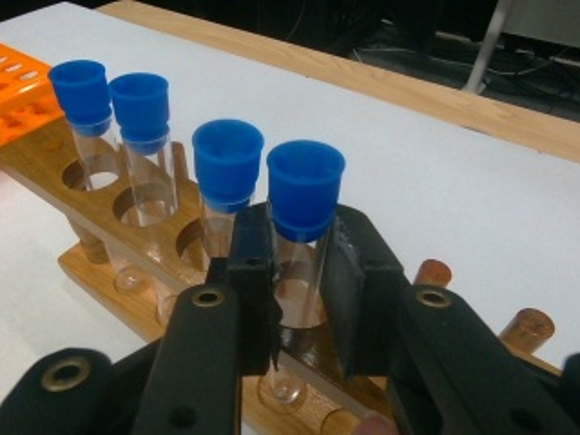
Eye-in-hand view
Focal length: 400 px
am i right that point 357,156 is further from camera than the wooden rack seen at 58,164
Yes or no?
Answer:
Yes.
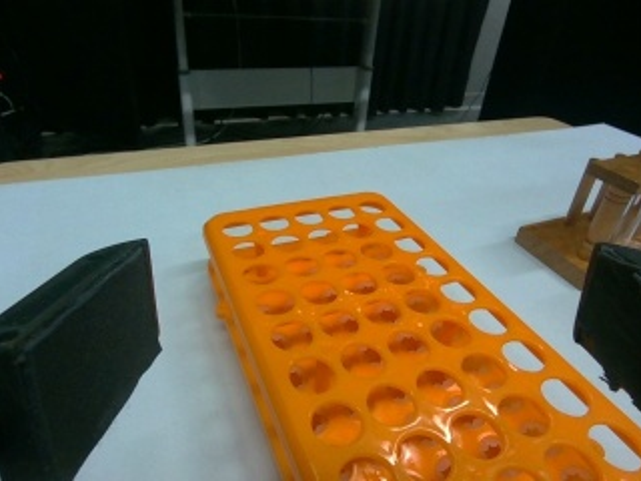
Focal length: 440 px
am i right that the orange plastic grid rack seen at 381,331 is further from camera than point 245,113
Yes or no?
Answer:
No.
